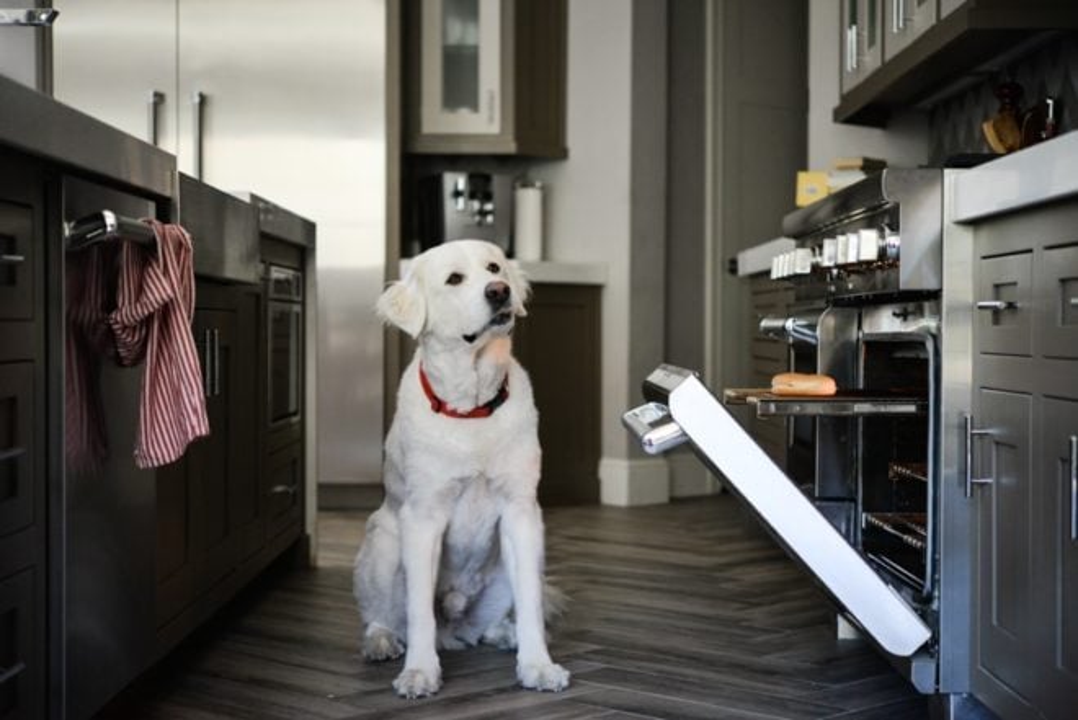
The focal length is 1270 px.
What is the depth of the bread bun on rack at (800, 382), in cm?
243.9
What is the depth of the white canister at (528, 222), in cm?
573.8
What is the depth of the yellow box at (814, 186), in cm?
410.2
